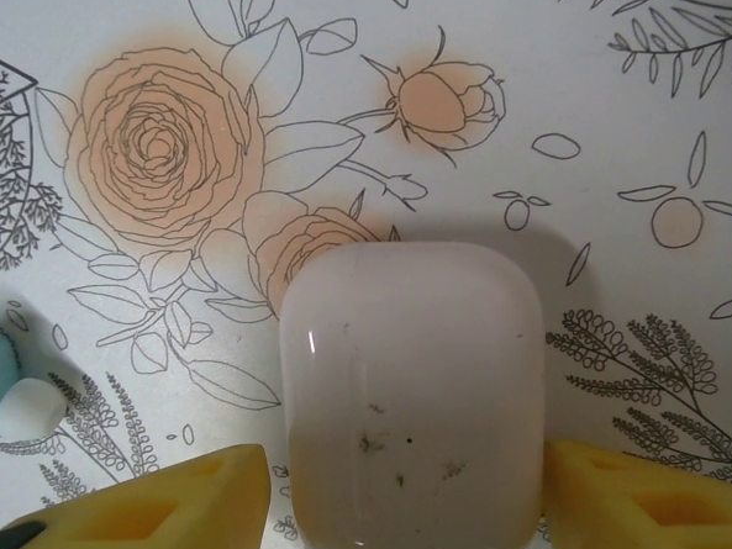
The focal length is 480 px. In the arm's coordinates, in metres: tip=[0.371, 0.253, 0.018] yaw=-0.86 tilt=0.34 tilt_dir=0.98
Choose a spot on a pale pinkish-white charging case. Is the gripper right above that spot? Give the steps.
Pale pinkish-white charging case: at (412, 339)
Where the gripper would land: (404, 464)
Gap right in the image ~ 0.002 m
Gap up in the image ~ 0.027 m
Image right, in the arm's axes = (cos(yaw), sin(yaw)) = (cos(-0.86), sin(-0.86)) = (0.652, -0.758)
Image up, in the arm's axes = (-sin(yaw), cos(yaw)) = (0.758, 0.652)
Move = gap right * image right + gap up * image up = 0.002 * (0.652, -0.758) + 0.027 * (0.758, 0.652) = (0.022, 0.016) m
Goal = tip + move = (0.371, 0.253) + (0.022, 0.016) = (0.393, 0.269) m
Distance to move = sqrt(0.022**2 + 0.016**2) = 0.027 m
Lined up (within 0.02 m)? 0.027 >= 0.02, so no
